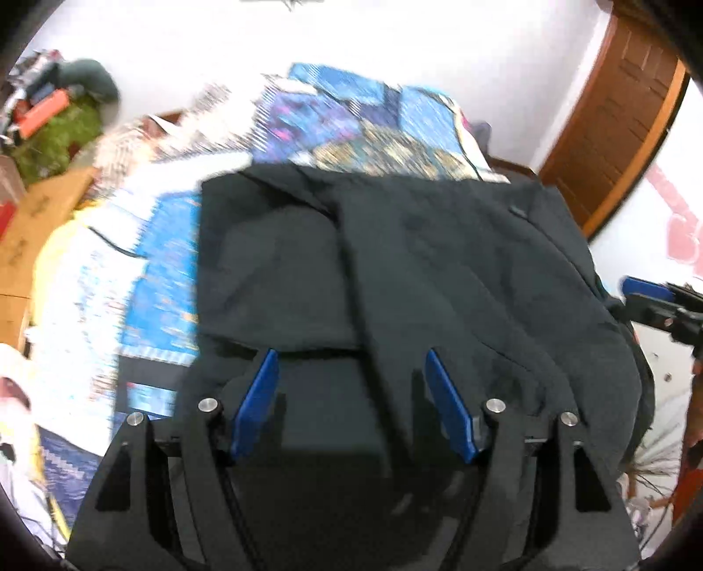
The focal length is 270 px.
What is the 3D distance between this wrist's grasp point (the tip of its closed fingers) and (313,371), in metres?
0.07

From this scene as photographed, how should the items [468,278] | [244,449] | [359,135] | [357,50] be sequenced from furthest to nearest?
[357,50], [359,135], [468,278], [244,449]

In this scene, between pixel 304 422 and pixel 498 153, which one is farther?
pixel 498 153

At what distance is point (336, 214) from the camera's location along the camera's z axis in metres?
0.25

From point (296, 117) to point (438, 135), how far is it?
1.276 ft

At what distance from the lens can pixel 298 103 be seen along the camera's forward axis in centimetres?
45.2

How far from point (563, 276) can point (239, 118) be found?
544mm

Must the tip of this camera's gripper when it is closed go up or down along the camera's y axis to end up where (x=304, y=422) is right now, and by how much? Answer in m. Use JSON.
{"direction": "down", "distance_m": 0.058}

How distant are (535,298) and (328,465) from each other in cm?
21.5

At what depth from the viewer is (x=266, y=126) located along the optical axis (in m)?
0.41

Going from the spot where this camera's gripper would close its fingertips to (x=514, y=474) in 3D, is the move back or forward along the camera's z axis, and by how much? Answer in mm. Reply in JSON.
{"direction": "back", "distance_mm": 86}

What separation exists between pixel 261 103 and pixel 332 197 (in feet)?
1.18

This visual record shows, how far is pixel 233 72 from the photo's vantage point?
419mm

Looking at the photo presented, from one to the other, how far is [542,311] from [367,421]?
0.17 m

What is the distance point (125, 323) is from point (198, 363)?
11.8 cm

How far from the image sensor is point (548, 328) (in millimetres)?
183

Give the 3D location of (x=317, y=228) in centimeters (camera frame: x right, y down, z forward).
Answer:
(-3.5, -5.4, 26.1)

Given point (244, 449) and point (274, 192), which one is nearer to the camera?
point (244, 449)

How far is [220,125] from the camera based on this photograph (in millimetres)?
389

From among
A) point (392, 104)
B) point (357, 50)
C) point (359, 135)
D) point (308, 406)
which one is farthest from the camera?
point (357, 50)

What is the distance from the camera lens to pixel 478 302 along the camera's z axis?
203mm

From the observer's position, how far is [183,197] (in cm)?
33.6

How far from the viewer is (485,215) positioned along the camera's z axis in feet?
0.85

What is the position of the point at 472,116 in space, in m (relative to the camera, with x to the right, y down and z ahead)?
(0.786, -1.097, 1.399)

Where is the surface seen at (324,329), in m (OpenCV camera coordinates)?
(-0.021, 0.035, 0.200)

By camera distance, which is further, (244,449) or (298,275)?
(298,275)

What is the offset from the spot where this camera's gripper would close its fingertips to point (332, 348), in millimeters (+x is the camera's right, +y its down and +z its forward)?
(-14, 12, 59)
